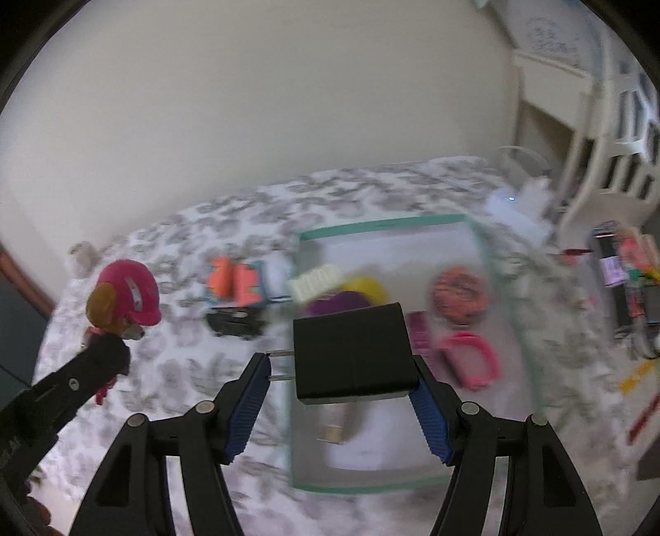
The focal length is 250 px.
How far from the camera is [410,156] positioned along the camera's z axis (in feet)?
1.526

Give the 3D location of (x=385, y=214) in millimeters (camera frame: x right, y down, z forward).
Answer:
(76, -114, 365)

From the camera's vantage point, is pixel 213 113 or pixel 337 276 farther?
pixel 213 113

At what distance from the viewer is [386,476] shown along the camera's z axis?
17.7 centimetres

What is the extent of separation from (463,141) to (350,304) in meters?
0.482

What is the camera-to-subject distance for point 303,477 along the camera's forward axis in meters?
0.185

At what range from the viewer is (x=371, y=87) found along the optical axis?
355mm

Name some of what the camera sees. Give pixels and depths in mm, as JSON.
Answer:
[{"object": "black plug adapter", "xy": [353, 355], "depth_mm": 101}]

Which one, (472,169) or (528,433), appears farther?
(472,169)

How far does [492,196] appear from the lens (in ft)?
1.049

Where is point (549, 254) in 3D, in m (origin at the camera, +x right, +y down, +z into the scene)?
(0.321, -0.054, 0.275)

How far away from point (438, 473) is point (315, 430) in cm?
12.2

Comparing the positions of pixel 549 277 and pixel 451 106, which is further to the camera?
pixel 451 106

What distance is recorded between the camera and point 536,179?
0.249 meters

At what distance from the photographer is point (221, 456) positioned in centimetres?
5.9

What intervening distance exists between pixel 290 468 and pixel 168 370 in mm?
204

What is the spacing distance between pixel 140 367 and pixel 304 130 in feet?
1.634

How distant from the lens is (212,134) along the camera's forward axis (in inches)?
15.71
